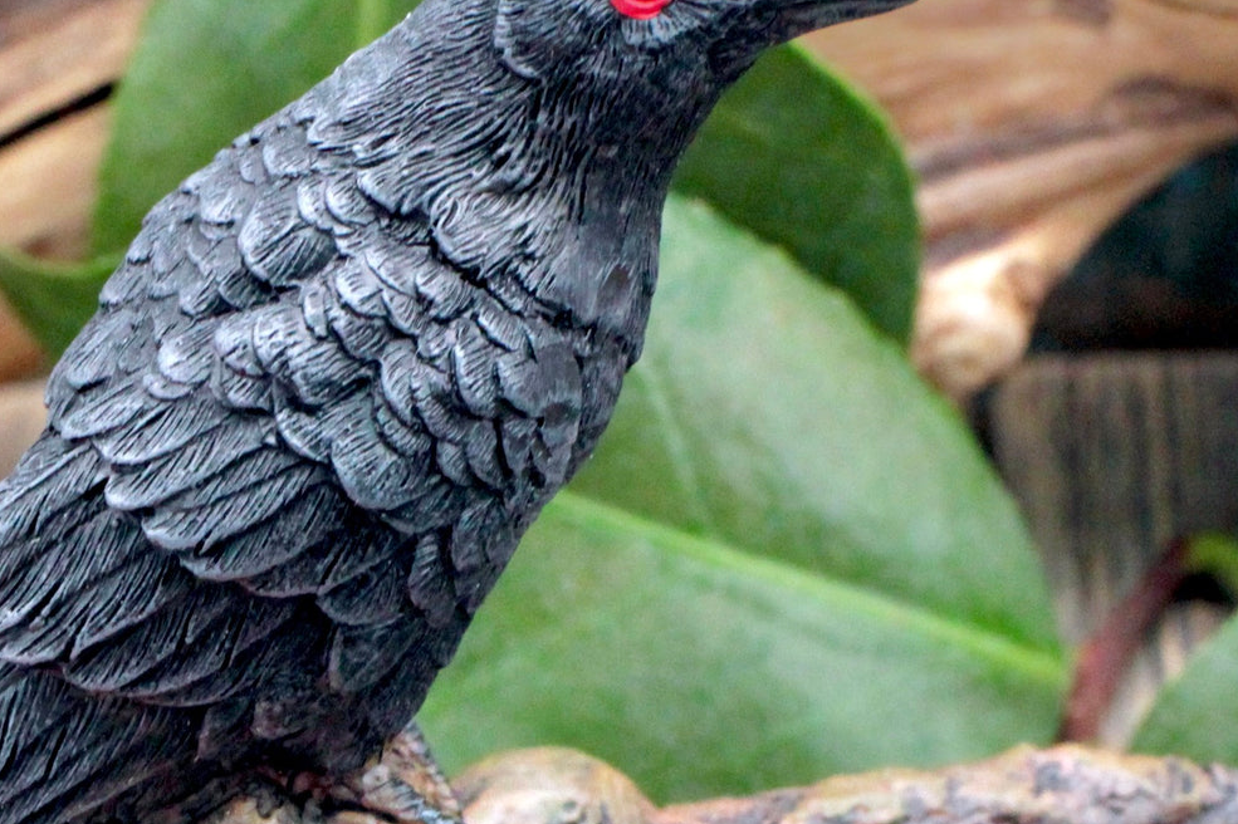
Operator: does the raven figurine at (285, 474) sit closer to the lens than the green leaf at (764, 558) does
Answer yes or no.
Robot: yes
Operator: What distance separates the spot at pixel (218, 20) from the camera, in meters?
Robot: 0.260 meters
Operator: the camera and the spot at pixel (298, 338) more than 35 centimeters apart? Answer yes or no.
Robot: no
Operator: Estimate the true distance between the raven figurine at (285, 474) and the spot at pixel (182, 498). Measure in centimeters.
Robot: 0.7 centimeters
